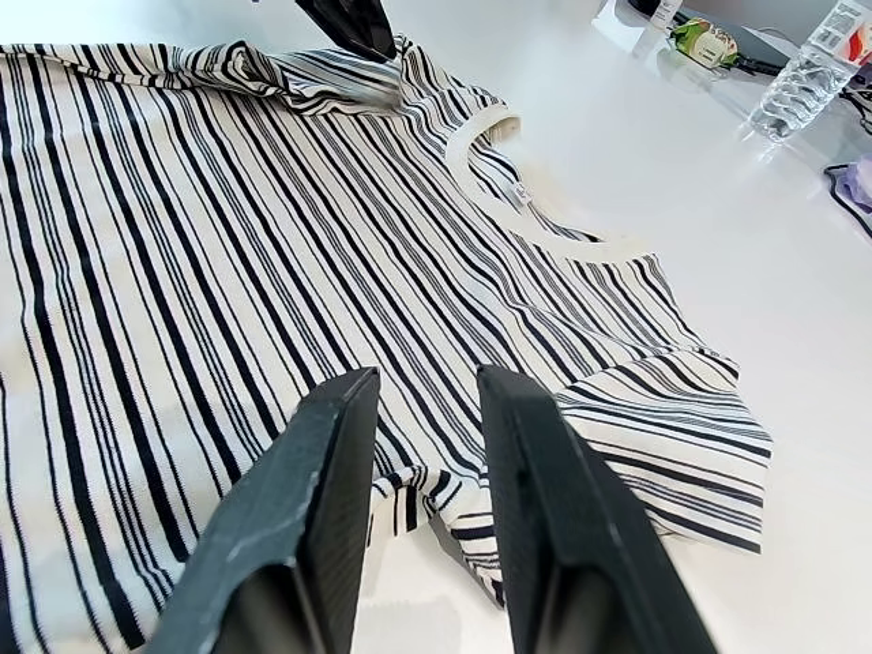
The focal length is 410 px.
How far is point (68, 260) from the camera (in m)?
0.159
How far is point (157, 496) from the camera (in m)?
0.124
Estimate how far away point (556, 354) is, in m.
0.202
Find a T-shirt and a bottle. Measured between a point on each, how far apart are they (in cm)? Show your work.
T-shirt: pixel (240, 225), depth ≈ 19.6 cm
Bottle: pixel (837, 48), depth ≈ 44.2 cm
Difference across the image ≈ 60.7 cm
Depth difference = 44.2 - 19.6 = 24.6 cm
Total distance = √(difference across the image² + depth difference²) = √(60.7² + 24.6²) = 65.5 cm
